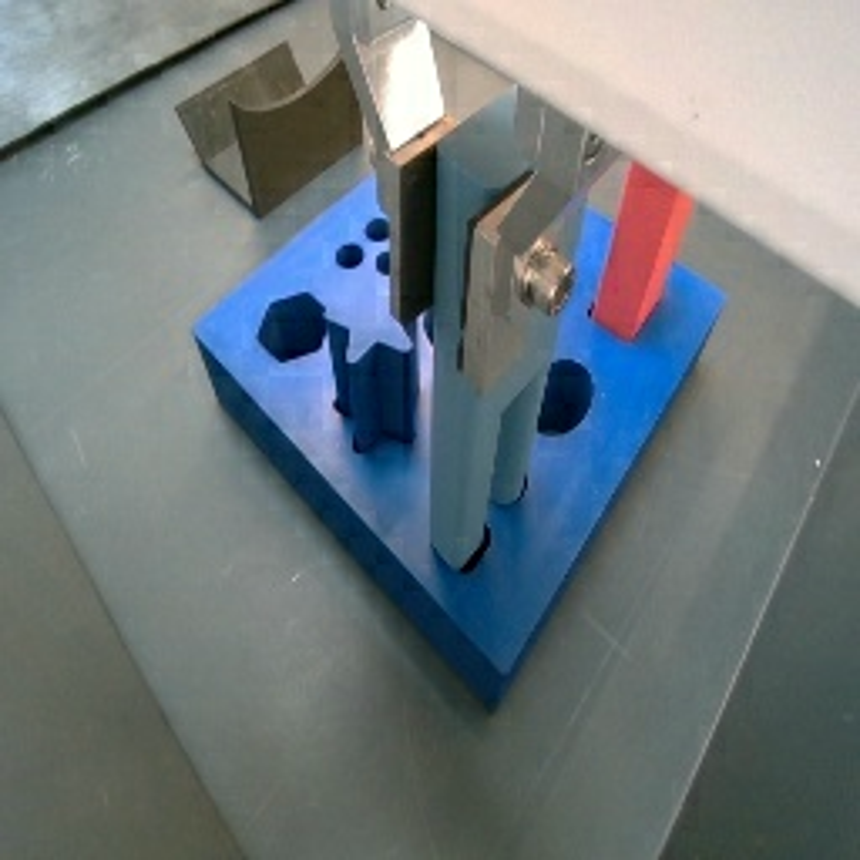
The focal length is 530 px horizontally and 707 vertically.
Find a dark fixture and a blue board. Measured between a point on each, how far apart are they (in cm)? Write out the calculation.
Dark fixture: at (290, 136), depth: about 42.0 cm
Blue board: at (320, 455), depth: about 26.6 cm
Difference in the image plane: about 19.5 cm
Depth difference = 42.0 - 26.6 = 15.4 cm
Straight-line distance = sqrt(difference in the image plane^2 + depth difference^2) = sqrt(19.5^2 + 15.4^2) = 24.8 cm
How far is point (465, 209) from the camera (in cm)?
12.5
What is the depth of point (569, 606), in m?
0.280
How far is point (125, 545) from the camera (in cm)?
30.0
